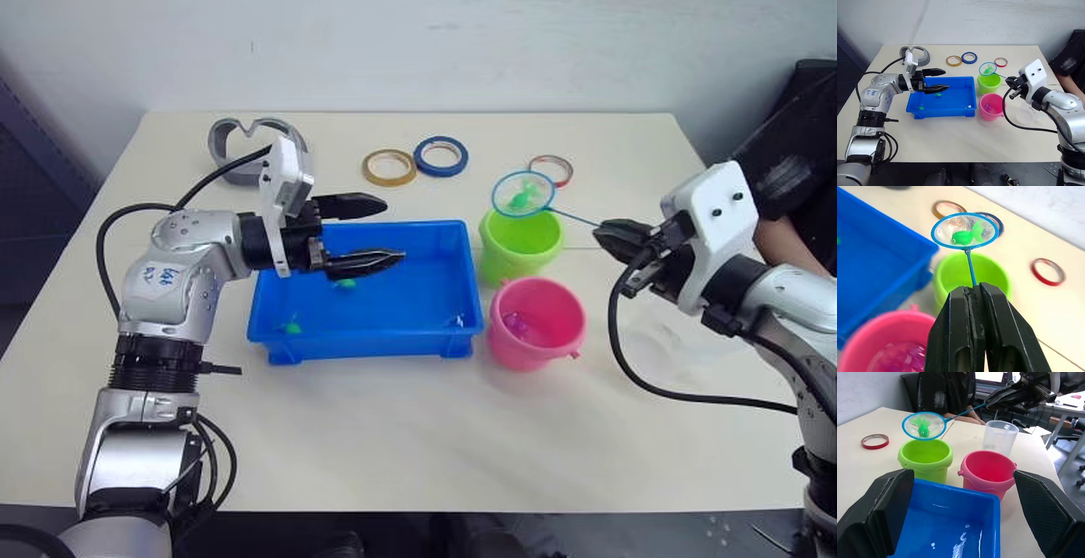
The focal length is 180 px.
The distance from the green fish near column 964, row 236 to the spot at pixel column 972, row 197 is 47.9cm.
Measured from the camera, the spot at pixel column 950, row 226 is 20.8cm away.
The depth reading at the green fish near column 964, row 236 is 19.6cm.
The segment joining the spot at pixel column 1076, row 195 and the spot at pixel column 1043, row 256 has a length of 23.4cm.
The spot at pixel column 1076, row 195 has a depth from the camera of 54.6cm.
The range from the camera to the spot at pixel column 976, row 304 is 7.5cm.
